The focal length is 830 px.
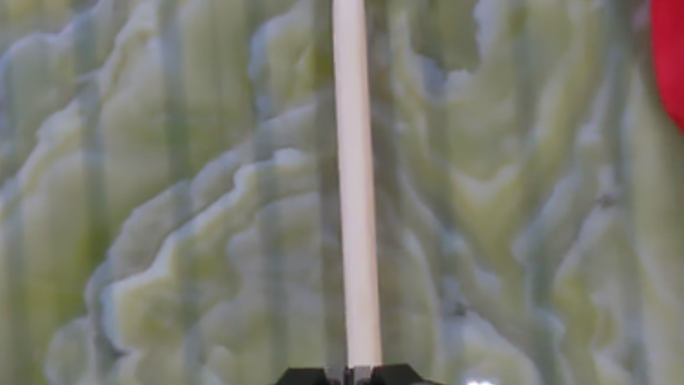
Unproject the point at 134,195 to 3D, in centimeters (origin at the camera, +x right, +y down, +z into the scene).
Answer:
(-9.6, 0.1, 38.7)

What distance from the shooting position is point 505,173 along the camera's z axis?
0.374 metres

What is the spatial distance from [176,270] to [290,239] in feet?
0.180

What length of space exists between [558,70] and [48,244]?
248mm

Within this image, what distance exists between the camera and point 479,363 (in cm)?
37.8

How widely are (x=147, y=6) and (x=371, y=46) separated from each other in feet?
0.347

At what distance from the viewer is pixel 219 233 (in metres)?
0.384

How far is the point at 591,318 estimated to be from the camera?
1.223 feet

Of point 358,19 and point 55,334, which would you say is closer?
point 358,19

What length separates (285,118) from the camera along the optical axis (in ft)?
1.249

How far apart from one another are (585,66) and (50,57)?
0.246m

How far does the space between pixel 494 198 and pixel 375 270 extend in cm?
6.3

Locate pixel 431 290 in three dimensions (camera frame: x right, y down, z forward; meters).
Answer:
(0.041, 0.045, 0.379)

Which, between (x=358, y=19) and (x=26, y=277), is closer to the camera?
(x=358, y=19)

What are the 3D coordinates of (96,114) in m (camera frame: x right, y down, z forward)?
(-0.114, -0.036, 0.387)

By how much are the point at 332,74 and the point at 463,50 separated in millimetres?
60

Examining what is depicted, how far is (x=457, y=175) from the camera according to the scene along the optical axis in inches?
14.81

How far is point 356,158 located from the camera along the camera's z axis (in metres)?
0.367

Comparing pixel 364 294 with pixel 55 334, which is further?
pixel 55 334

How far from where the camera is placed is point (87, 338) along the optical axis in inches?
15.36

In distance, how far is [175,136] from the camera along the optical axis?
385mm
